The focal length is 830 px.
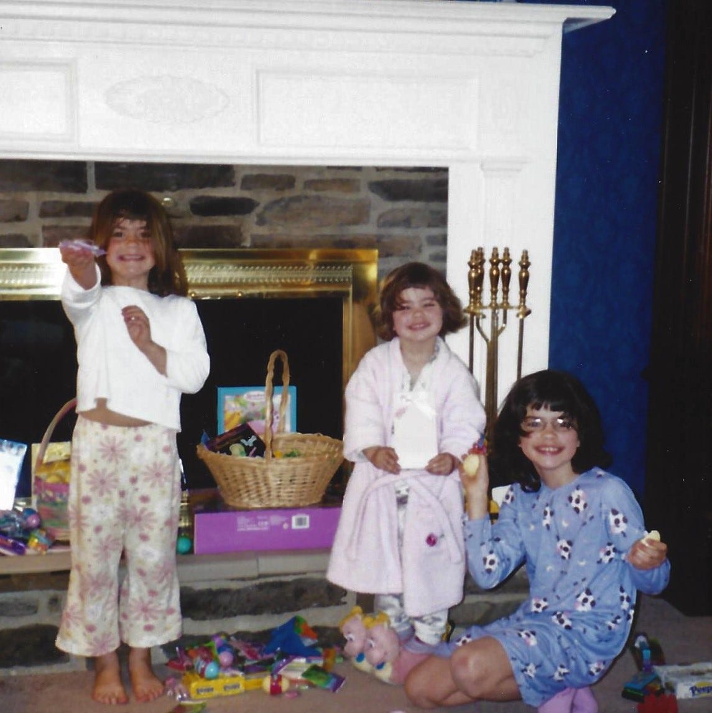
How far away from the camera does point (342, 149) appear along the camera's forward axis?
2363 millimetres

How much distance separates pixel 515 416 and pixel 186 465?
116 cm

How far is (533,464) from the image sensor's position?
77.8 inches

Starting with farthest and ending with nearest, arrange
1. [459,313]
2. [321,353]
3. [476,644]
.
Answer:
[321,353], [459,313], [476,644]

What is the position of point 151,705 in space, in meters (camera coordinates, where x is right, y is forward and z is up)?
(-0.50, 2.04, -0.85)

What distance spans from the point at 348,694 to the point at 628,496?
87 cm

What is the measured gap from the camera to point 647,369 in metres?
2.69

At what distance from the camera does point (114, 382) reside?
2.03 meters

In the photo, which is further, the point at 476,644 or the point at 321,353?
the point at 321,353

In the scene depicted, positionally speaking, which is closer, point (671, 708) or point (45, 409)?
point (671, 708)

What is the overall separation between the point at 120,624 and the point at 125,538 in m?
0.24

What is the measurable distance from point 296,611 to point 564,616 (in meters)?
0.81

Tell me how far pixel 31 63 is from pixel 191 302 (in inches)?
30.1

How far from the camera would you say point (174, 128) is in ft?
7.45

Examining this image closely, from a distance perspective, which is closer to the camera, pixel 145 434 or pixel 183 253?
pixel 145 434

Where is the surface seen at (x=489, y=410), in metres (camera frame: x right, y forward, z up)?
(0.39, 2.45, -0.16)

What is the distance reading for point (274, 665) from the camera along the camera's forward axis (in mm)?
2146

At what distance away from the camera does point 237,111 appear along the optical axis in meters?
2.30

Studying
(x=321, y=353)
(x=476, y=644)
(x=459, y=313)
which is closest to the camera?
(x=476, y=644)

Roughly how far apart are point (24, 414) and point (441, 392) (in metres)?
1.26

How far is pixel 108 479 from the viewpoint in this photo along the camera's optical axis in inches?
79.5

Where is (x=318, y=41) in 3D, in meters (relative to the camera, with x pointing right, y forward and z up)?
(-0.10, 2.29, 0.87)

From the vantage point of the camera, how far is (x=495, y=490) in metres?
2.61
